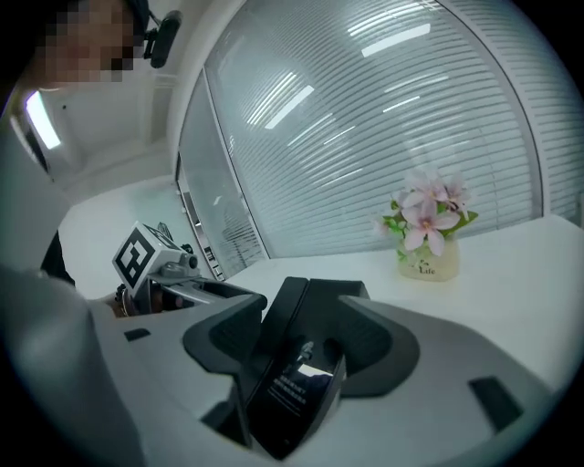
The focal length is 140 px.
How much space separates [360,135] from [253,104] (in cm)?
49.1

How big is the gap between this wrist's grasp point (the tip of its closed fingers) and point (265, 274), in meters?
0.489

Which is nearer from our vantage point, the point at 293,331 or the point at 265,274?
the point at 293,331

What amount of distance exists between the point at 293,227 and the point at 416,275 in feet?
1.472

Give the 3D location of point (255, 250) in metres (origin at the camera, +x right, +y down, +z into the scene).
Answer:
(-0.232, 0.124, 0.791)

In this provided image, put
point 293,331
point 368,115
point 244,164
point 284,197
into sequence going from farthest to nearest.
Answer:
point 244,164 → point 284,197 → point 368,115 → point 293,331

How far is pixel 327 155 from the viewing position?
1.298 ft

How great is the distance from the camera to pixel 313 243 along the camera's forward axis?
1.759 feet

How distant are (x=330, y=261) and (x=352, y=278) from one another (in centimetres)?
13.7

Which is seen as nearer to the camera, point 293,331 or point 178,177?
point 293,331

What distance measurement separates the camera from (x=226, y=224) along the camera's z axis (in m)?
0.906

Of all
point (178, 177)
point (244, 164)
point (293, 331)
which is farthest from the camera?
point (178, 177)

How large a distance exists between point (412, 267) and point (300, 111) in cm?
53.7

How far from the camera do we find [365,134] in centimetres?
31.0

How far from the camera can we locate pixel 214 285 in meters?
0.170

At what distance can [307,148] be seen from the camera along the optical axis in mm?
422

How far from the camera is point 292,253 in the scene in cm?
62.0

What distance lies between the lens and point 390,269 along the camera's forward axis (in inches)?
10.48

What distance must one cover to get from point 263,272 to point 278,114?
64.6 cm

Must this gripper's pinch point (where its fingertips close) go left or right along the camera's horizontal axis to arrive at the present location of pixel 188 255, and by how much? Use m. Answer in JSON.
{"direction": "left", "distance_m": 0.146}

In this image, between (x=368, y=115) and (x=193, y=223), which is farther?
(x=193, y=223)

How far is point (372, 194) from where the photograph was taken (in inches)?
14.12

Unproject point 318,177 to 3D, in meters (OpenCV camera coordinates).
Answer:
(0.075, -0.173, 0.439)

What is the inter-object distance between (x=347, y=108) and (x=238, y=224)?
0.771 metres

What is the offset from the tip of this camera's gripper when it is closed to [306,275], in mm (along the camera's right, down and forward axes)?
(41, 92, 318)

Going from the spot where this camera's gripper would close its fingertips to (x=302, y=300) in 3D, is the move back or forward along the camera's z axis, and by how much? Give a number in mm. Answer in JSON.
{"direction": "forward", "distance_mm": 47}

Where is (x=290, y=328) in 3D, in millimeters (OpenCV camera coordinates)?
(-5, 105, 127)
